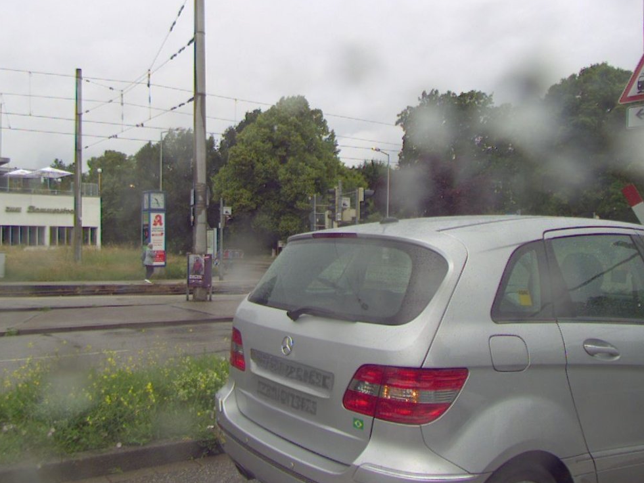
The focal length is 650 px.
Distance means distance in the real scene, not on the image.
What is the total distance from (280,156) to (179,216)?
1756 centimetres

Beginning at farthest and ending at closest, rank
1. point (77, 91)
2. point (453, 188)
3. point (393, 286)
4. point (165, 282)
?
point (453, 188) > point (77, 91) > point (165, 282) > point (393, 286)

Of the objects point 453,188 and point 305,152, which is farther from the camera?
point 305,152

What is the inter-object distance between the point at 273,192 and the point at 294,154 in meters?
4.22

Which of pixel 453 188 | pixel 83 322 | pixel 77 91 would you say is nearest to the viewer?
pixel 83 322

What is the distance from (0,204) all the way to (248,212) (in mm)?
25193

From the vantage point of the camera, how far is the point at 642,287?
10.8ft

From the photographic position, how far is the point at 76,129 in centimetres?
2890

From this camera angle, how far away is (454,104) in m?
80.0

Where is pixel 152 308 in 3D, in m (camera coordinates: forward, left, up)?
(14.50, 3.87, -1.48)

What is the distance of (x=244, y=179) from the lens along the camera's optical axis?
6404 centimetres

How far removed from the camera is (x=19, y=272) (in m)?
25.2

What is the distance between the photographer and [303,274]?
146 inches

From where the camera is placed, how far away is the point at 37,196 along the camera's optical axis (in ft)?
159

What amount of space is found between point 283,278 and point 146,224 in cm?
2585

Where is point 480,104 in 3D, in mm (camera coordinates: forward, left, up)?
(79661, -18891, 15915)

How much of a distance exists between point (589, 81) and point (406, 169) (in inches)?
1893

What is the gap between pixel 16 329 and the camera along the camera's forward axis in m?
11.8

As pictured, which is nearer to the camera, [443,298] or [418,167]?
[443,298]

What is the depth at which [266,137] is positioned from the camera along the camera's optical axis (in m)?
65.2

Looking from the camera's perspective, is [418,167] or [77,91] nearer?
[77,91]

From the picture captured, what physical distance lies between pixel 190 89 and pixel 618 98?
11.2 meters

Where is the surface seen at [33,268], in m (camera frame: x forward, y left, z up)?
(25.74, 11.88, -1.06)
